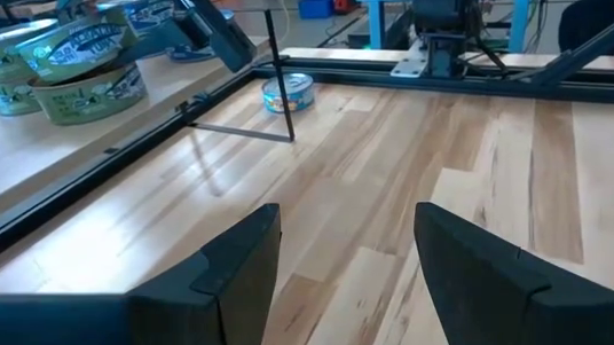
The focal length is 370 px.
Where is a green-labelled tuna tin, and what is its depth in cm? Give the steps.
Location: (83, 101)
Endpoints: (86, 76), (96, 119)
Apparent span = sqrt((96 - 86)^2 + (119 - 76)^2) = 44 px
Actual span: about 3.5 cm
Depth = focal length * actual span / apparent span = 370 * 3.5 / 44 = 29.4 cm
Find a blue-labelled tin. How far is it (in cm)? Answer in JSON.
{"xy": [297, 80], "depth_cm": 62.6}
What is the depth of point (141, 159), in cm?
53.6
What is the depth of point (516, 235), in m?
0.329
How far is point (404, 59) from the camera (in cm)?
66.8
